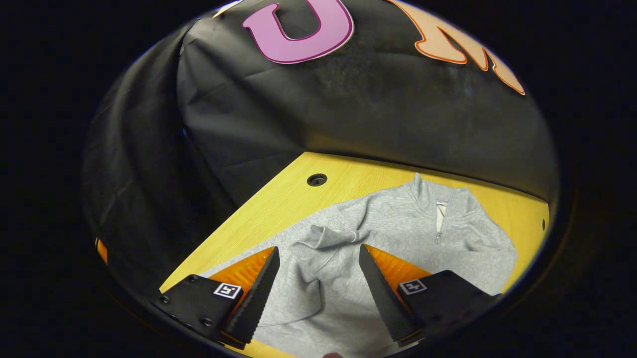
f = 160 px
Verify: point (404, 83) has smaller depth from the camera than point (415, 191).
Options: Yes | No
Yes
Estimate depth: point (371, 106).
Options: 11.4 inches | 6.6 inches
11.4 inches
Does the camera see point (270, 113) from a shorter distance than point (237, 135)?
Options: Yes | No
Yes
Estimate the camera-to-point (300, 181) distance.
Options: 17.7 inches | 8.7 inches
17.7 inches
